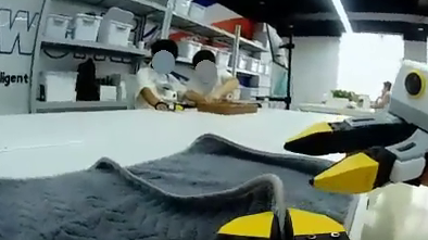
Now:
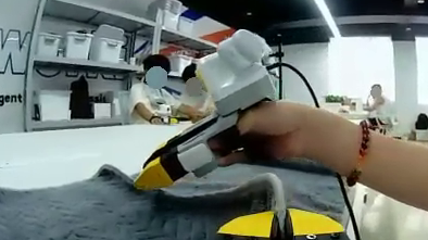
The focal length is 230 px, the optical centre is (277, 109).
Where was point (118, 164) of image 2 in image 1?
[117, 157]
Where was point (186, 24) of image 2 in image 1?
[197, 10]
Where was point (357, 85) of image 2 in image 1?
[365, 82]
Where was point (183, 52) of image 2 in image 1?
[192, 38]
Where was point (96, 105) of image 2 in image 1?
[102, 88]
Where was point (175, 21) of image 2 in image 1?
[186, 6]
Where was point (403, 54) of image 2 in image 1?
[414, 54]
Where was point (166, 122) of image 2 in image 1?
[171, 108]
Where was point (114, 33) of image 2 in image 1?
[124, 16]
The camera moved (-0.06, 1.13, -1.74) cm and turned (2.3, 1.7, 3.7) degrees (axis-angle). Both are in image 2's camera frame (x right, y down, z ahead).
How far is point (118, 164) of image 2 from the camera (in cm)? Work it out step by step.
Same point in image 1: (117, 157)
Lens distortion: too large to triangulate
Estimated depth ≈ 37.3 cm
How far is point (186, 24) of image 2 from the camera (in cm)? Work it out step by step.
Same point in image 1: (197, 10)
Lens distortion: too large to triangulate
Estimated depth ≈ 294.2 cm
